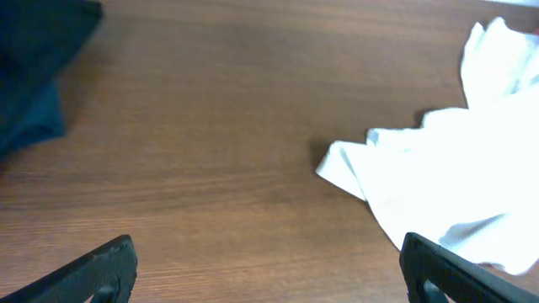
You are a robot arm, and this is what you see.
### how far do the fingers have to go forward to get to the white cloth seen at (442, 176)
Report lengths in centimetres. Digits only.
23.7

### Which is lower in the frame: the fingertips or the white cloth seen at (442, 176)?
the fingertips

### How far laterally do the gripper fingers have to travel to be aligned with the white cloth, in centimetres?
right: 22.6

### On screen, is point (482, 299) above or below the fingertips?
below

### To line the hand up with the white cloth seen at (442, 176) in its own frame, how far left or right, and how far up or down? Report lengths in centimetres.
right: 22.6, down: 11.4

